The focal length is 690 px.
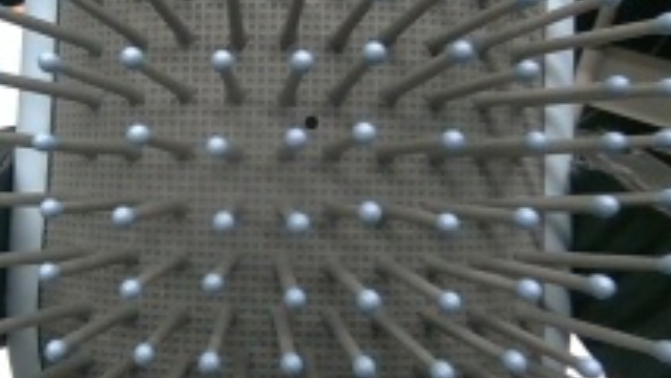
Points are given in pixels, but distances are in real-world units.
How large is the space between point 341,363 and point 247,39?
0.135 feet

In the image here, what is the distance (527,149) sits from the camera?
0.261 feet

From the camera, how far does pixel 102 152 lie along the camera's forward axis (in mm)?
77

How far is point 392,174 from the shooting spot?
0.09 metres

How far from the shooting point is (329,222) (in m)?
0.08

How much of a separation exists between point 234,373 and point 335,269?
0.059 ft

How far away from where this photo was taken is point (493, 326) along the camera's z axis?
3.33 inches

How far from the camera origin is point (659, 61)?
160.8 cm

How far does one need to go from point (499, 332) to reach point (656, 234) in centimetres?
2.0

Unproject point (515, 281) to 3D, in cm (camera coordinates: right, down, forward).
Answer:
(2.0, 1.0, 8.1)

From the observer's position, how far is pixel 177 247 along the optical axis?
8.2 cm

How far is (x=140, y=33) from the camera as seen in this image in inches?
3.23

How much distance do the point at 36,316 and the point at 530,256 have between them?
0.06m

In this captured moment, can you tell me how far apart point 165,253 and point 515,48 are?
0.05m

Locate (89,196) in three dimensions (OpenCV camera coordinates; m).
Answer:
(-0.030, 0.001, 0.080)

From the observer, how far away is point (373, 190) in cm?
8.6

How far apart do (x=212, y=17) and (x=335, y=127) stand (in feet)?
0.07

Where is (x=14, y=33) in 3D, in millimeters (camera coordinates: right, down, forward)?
(-266, -129, 529)
